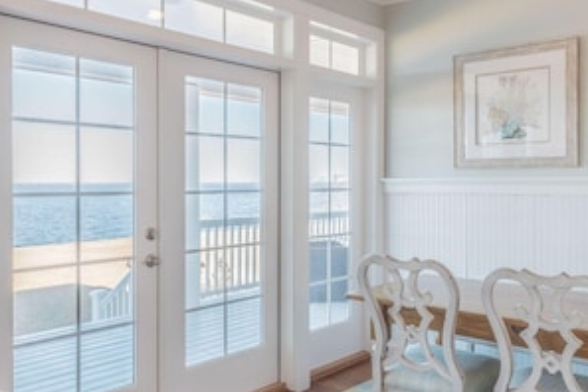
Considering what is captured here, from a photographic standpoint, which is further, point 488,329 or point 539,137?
point 539,137

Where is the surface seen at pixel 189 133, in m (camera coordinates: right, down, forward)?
(-0.56, -0.33, 3.05)

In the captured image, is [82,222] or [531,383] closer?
[531,383]

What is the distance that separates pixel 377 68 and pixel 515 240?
1495mm

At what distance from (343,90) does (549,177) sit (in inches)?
56.1

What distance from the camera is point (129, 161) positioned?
9.17ft

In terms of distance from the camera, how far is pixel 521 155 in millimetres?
3598

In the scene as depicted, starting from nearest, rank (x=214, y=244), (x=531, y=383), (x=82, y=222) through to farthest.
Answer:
(x=531, y=383)
(x=82, y=222)
(x=214, y=244)

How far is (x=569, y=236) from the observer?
135 inches

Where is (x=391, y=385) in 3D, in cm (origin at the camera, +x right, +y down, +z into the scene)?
(42, 82, 257)

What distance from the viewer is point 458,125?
151 inches

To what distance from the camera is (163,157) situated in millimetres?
2922

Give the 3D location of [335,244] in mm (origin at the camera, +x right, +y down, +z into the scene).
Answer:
(279, 328, 4012)

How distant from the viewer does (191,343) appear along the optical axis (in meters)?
3.12

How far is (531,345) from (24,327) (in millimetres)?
2009

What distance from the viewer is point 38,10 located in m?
2.29

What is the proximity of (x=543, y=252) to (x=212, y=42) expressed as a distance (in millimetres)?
2280

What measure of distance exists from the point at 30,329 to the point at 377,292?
150 centimetres

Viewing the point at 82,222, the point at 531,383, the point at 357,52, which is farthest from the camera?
the point at 357,52

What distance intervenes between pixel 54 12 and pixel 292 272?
1956 mm

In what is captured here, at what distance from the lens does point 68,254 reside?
8.43 ft

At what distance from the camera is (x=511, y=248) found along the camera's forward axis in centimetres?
365
